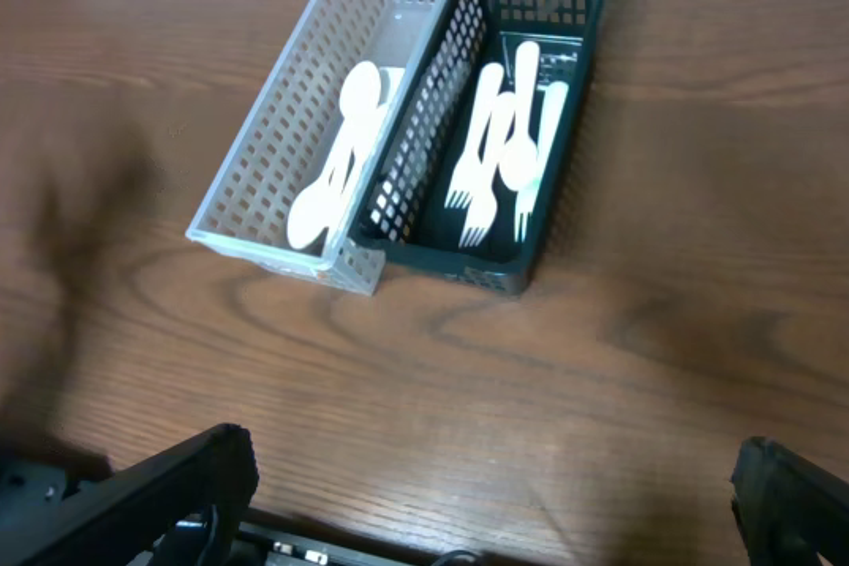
[request] To get my fingers lined up with the basket near <408, 228>, which way and how far do I move sideways (inches)?
[reply] Left 2.7 in.
[request] how far ahead along the gripper direction is the spoon near <517, 166>
Use inches.
[reply] Roughly 14.0 in.
[request] Teleop check — nudging the hand 19 in forward, would it still be short of the basket near <408, 228>?
[reply] No.
